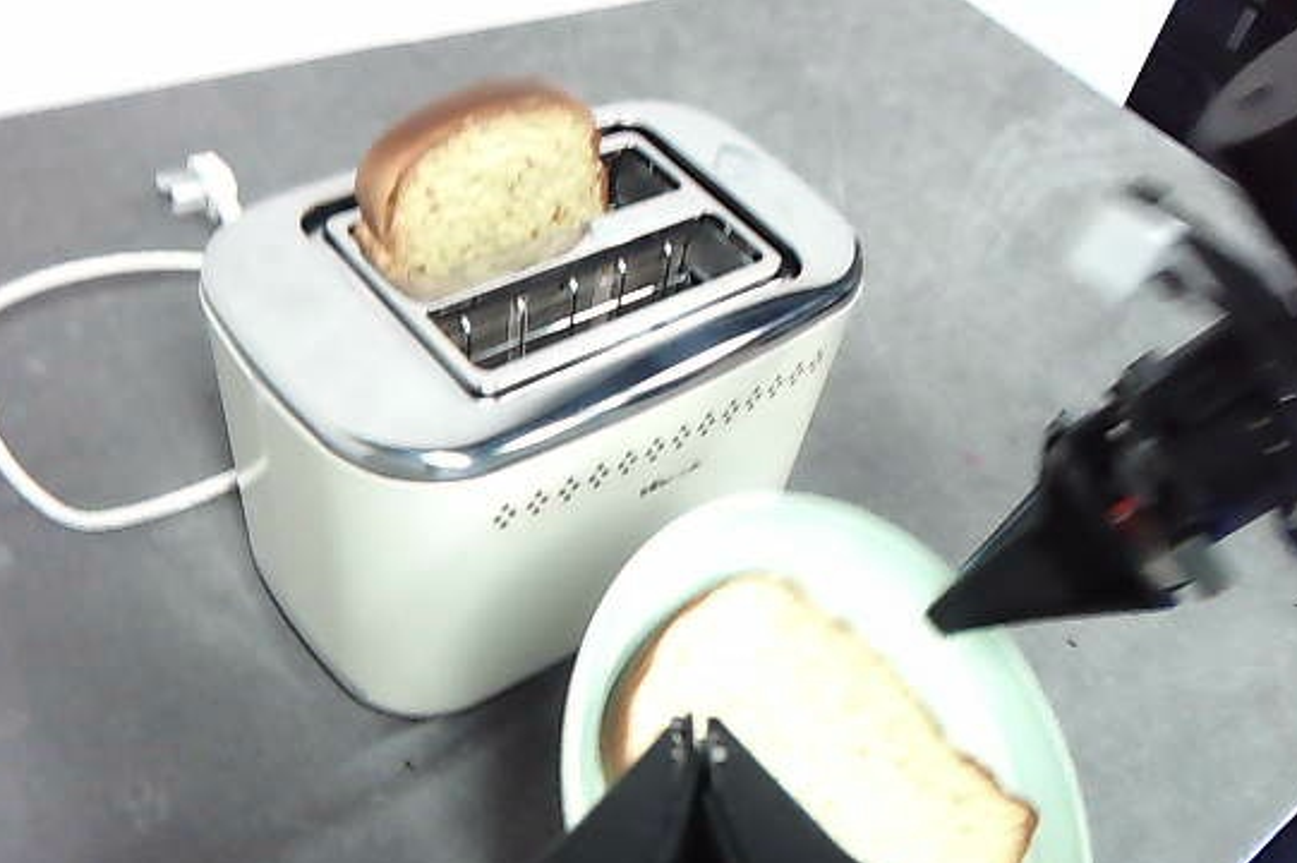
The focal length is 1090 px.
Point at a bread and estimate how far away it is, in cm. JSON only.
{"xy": [483, 185], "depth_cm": 41.2}
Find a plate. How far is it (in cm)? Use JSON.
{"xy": [857, 562], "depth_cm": 41.3}
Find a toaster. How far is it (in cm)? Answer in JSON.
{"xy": [456, 461], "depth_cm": 35.1}
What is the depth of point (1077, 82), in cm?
100.9
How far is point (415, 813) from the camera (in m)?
0.46
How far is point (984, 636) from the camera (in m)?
0.40
